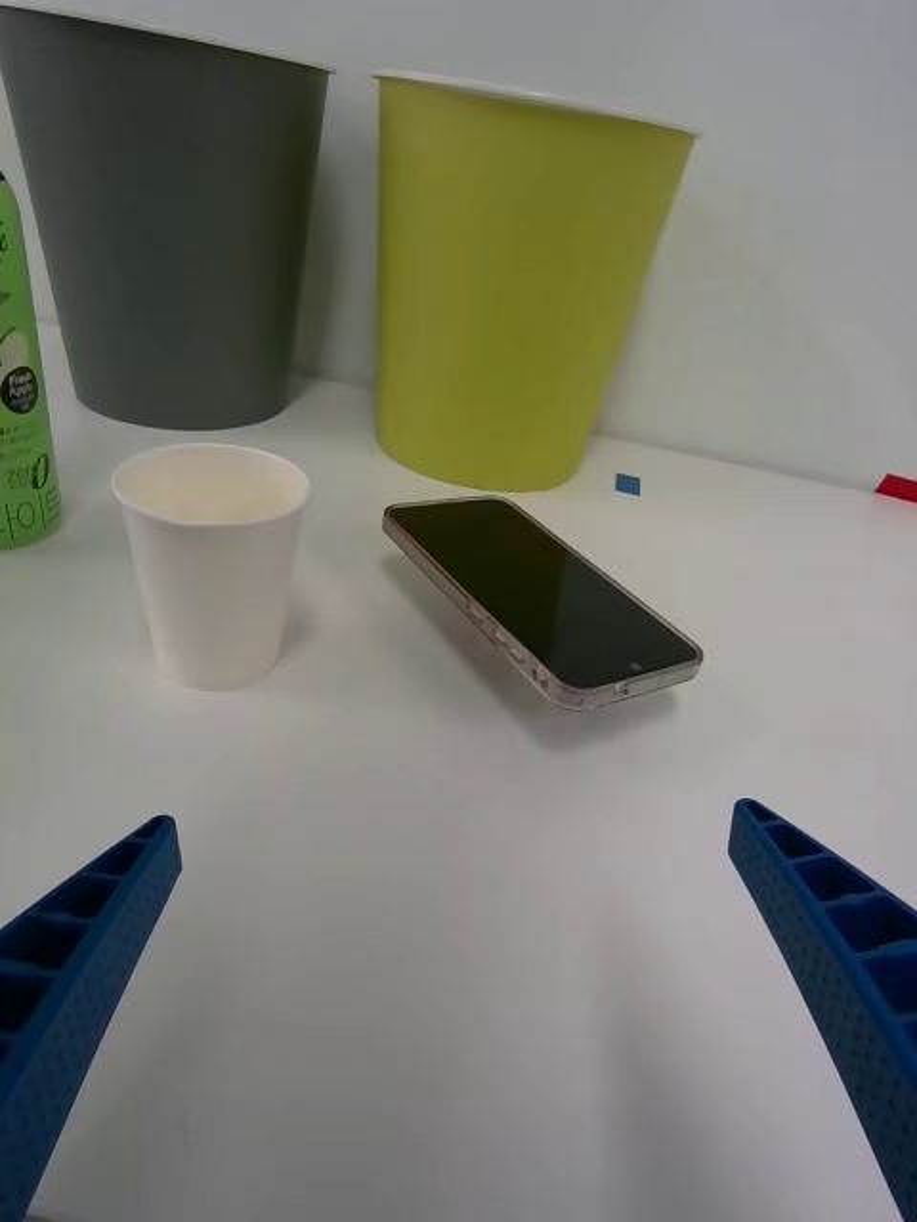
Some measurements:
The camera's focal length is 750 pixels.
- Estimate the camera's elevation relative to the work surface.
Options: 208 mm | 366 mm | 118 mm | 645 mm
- 208 mm
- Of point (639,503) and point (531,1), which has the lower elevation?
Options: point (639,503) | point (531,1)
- point (639,503)
